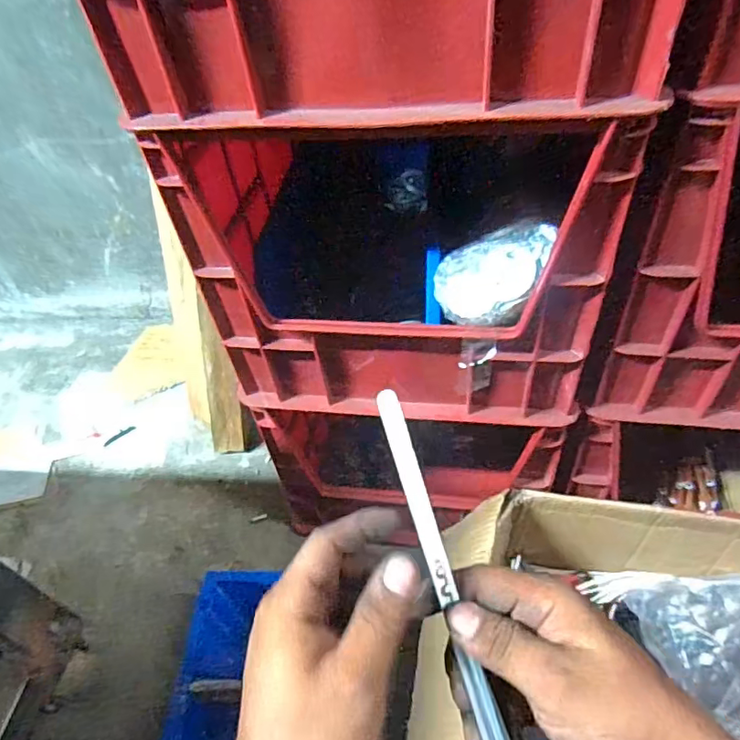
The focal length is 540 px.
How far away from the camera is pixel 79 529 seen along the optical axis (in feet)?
2.922

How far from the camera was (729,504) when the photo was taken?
0.787 metres

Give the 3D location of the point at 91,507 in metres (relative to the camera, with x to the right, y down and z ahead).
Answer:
(-0.475, 0.235, 0.919)

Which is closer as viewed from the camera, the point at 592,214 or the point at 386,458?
the point at 592,214

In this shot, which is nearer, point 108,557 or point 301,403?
point 301,403

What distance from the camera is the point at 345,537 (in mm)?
275

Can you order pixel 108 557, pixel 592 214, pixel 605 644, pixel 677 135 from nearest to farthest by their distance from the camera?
pixel 605 644
pixel 677 135
pixel 592 214
pixel 108 557

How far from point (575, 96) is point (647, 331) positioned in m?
0.244

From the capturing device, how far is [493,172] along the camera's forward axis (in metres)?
0.808

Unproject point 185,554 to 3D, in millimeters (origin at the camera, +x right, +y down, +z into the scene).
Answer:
(-299, 299, 875)

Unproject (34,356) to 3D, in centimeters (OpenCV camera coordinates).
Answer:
(-77.4, -3.1, 124.0)

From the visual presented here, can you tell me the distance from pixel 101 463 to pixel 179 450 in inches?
5.73

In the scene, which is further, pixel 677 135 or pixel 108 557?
pixel 108 557

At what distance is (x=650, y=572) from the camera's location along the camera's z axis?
72.3 centimetres

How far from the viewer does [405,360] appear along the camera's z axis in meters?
0.591

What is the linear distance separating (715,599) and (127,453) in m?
0.962

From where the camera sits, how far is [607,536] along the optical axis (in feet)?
2.454

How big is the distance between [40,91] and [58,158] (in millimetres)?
118

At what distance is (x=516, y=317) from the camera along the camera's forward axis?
0.492 metres

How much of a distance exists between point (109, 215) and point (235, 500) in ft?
2.158

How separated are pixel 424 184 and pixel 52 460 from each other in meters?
0.840

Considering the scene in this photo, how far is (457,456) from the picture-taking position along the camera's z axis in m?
0.961

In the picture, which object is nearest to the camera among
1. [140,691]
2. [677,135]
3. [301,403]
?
[677,135]
